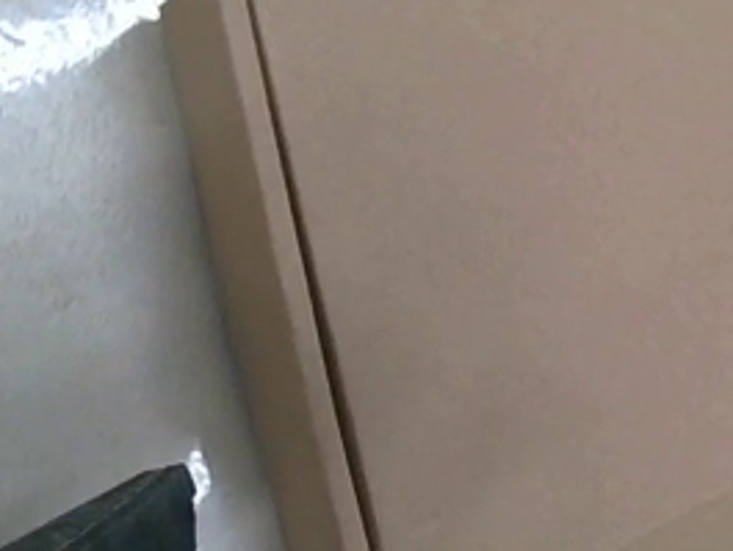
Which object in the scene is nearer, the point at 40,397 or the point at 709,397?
the point at 40,397

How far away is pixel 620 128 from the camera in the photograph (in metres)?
0.235

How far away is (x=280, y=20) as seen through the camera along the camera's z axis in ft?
0.650

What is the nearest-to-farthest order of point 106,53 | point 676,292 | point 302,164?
point 302,164
point 106,53
point 676,292

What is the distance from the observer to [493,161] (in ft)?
0.715

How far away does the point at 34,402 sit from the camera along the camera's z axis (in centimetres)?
21.1

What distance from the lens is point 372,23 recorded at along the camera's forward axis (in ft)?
0.677

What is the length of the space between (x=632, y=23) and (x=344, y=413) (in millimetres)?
110

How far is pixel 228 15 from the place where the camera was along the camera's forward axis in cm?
19.5

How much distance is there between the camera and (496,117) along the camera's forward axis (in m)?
0.219

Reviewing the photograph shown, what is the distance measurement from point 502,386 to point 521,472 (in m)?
0.018

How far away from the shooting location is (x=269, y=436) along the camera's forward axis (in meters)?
0.220

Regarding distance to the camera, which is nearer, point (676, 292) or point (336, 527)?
point (336, 527)

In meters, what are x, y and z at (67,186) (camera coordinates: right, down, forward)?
(-0.055, -0.016, 0.215)

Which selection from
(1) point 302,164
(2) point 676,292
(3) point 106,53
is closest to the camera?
(1) point 302,164

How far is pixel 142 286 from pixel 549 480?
9.0 centimetres

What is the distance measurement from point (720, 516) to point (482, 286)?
0.292ft

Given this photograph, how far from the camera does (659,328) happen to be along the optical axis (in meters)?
0.239

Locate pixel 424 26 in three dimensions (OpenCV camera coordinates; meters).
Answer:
(0.012, -0.048, 0.212)

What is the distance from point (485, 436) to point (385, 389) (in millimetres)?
24

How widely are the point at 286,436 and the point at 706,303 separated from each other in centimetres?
10.4

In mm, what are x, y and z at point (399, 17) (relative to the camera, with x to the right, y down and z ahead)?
(7, -49, 210)
